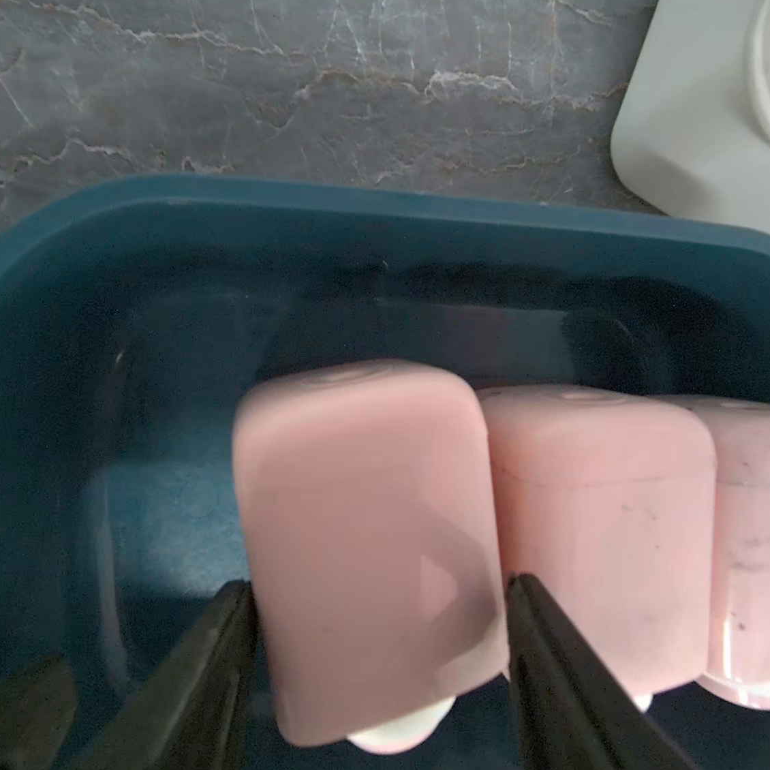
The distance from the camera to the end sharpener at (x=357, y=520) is 9 centimeters.
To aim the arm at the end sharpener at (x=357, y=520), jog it 0 centimeters to the left and 2 centimeters up.
